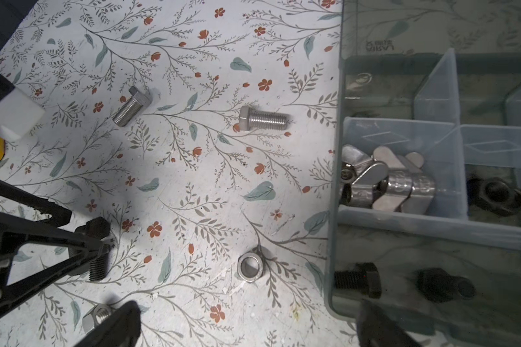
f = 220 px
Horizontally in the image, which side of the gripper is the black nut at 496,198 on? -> Right
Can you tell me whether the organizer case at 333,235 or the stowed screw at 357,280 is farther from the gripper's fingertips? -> The stowed screw
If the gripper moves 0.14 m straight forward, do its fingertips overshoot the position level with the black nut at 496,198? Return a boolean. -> True
